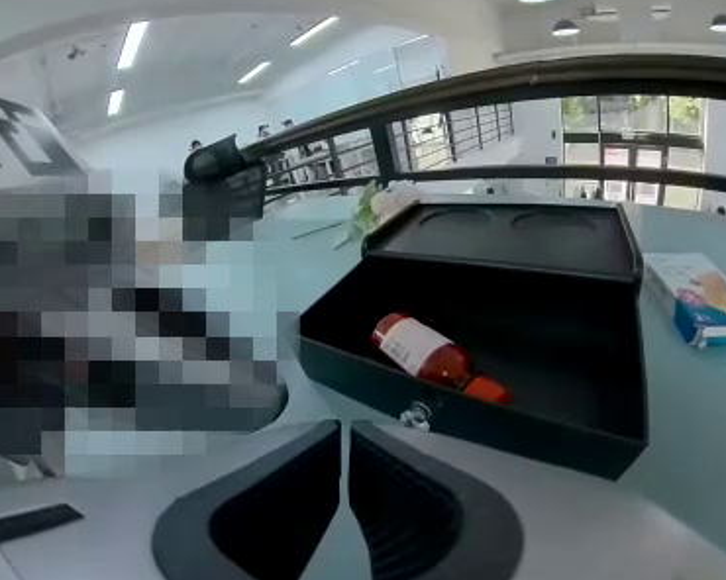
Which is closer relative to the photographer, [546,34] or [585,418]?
[585,418]

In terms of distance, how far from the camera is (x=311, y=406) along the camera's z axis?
0.786 ft

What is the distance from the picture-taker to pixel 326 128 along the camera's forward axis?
90.0 cm

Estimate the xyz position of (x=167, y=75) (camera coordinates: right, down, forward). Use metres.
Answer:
(-2.690, -2.953, 3.025)

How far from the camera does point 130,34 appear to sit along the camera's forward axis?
2.016 m

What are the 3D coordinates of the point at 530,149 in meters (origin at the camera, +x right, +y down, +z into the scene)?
(3.308, -2.705, 5.009)

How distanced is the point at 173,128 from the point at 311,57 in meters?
2.398

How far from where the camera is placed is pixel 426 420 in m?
0.178

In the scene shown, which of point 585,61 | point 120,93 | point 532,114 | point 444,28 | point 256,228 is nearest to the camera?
point 585,61

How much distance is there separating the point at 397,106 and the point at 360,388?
0.754 m

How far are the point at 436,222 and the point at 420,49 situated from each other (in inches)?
199.43

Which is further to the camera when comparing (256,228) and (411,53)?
(411,53)

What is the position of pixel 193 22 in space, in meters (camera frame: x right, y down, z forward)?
(-2.048, -3.242, 2.473)

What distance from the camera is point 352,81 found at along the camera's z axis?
161.34 inches

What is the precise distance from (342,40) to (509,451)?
5.322 metres

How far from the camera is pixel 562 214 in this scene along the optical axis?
0.902 ft

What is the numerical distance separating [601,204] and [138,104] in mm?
5065

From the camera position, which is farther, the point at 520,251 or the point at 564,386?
the point at 520,251

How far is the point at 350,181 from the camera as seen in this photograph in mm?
1002

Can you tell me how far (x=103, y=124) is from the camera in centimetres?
292.5

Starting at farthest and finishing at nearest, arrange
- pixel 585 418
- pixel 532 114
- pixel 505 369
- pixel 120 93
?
pixel 532 114 > pixel 120 93 > pixel 505 369 > pixel 585 418

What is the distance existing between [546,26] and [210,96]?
5.782m

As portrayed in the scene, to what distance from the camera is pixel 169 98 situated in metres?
3.288
